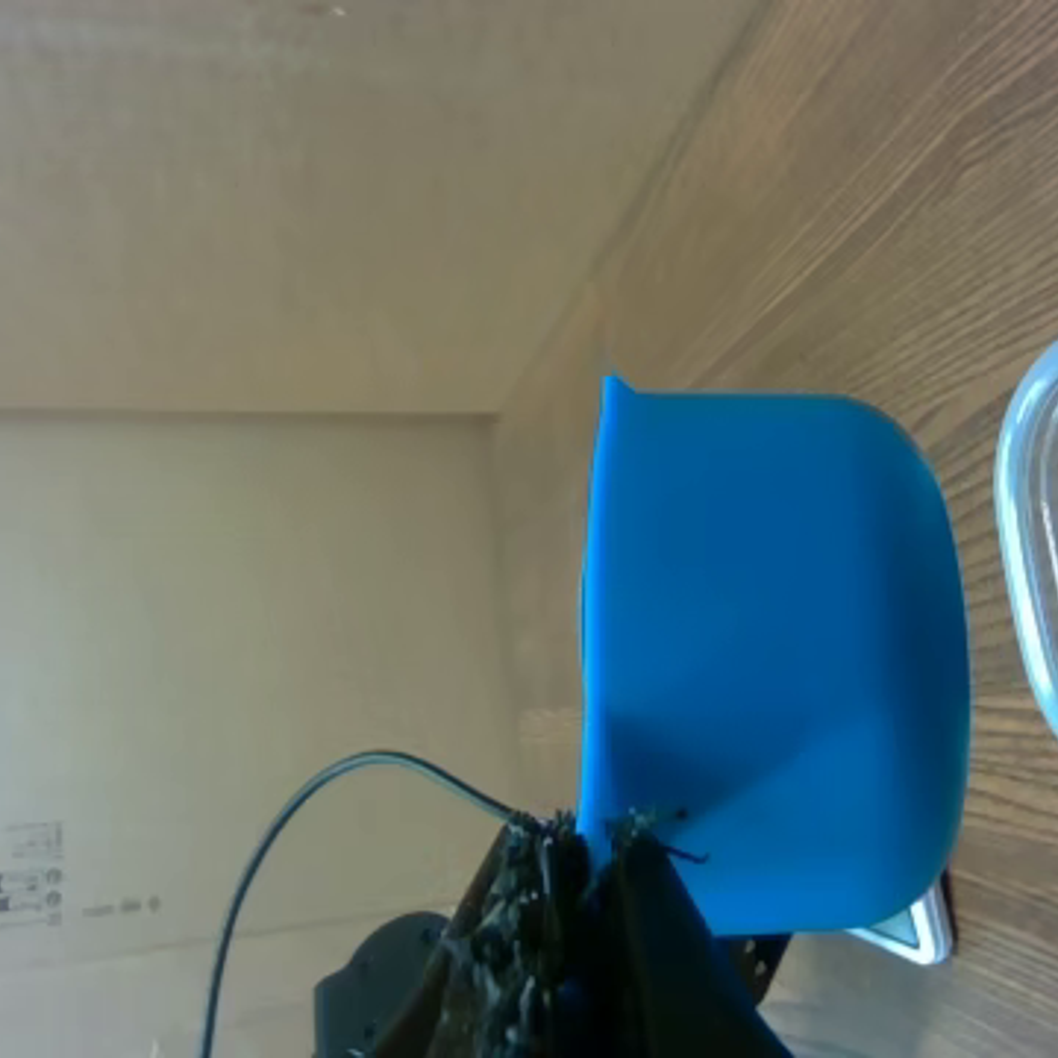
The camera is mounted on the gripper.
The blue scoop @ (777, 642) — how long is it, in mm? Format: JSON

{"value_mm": 63}

